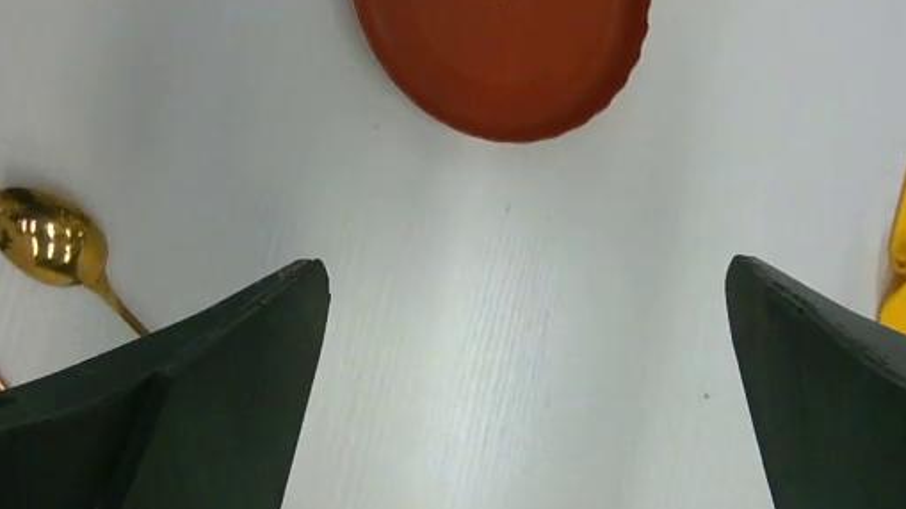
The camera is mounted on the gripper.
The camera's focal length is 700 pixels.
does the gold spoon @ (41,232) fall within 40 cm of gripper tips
Yes.
